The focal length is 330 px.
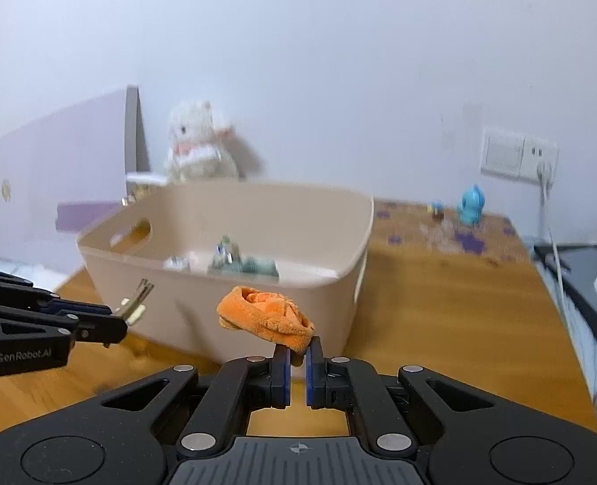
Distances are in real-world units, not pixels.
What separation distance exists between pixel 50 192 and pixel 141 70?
50.2 cm

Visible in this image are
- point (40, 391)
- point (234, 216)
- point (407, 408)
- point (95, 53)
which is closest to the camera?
point (407, 408)

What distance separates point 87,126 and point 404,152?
2.609 ft

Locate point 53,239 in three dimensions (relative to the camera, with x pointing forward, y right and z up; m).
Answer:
(0.896, -0.825, 0.028)

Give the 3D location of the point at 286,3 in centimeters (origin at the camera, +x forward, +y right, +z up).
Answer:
(54.1, -2.5, 48.4)

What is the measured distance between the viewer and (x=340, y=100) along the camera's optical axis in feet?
2.016

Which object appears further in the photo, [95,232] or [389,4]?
[389,4]

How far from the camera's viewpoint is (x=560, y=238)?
58.2 centimetres

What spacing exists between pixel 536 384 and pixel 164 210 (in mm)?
507

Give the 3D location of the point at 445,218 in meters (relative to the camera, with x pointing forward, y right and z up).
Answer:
(0.593, 0.282, 0.050)

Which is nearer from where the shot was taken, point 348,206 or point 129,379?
point 129,379

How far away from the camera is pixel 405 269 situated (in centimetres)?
44.2

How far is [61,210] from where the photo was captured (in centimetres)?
83.8

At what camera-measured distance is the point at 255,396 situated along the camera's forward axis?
0.088m

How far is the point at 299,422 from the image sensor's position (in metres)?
0.242

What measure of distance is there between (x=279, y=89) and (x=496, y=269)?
525 mm

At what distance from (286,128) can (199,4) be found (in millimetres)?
365

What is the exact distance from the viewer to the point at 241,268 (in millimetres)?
361

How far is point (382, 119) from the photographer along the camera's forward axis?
0.609m

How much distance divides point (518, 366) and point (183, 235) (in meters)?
0.466

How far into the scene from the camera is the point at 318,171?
697mm

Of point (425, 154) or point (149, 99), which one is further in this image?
point (149, 99)

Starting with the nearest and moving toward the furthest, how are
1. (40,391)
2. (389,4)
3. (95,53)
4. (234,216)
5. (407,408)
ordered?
(407,408) → (40,391) → (234,216) → (389,4) → (95,53)
